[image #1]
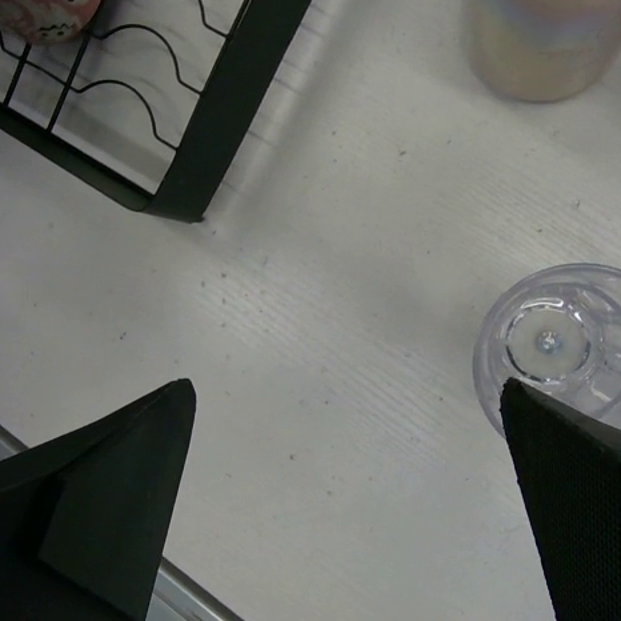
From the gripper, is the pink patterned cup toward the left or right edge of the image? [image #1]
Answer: Left
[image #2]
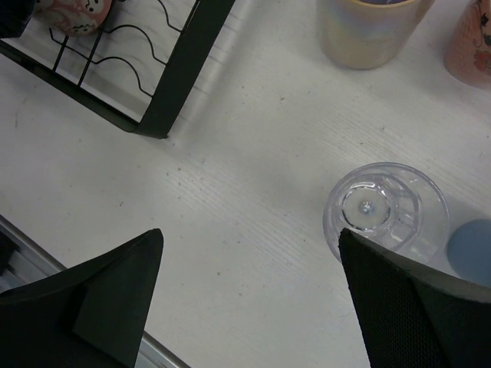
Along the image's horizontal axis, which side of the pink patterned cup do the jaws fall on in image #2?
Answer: Right
